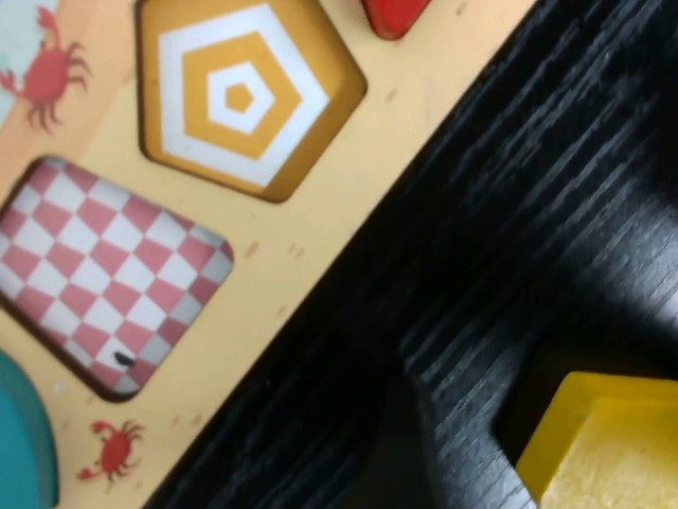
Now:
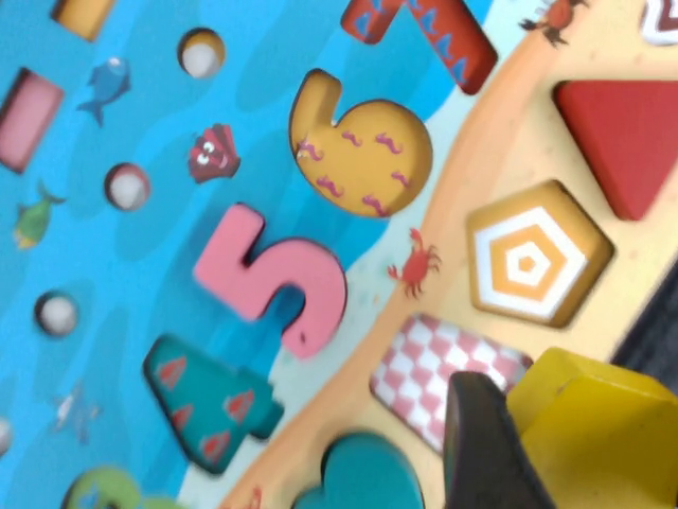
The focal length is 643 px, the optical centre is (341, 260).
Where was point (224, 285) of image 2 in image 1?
out of view
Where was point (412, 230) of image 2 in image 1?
[42, 12]
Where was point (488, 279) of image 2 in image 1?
[178, 116]
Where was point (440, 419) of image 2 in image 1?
[92, 325]
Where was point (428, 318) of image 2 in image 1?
[78, 169]
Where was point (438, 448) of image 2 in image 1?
[84, 365]
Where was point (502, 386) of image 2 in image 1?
[188, 283]
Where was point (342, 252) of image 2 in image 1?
out of view
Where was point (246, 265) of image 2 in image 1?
out of view
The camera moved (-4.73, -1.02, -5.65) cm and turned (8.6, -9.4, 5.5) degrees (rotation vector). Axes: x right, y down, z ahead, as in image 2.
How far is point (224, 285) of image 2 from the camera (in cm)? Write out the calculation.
In image 1: out of view, so can't triangulate
Depth by eye: about 15.9 cm
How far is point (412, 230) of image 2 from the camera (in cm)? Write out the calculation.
In image 1: (42, 12)
Lens distortion: small
Corrected for the turn = (42, 12) rotated by (-8.6, 9.4, -5.5) degrees = (156, 150)
Disparity in x = 156 - 412 = -256 px
Pixels from centre = 156 - 341 = -185 px
Depth = (focal length * move right - pixels from centre * move ahead) / disparity = (643 * (-4.73) - (-185) * (-5.65)) / (-256) = (-3041.39 - 1045.25) / (-256) = -4086.64 / (-256) = 16.0 cm
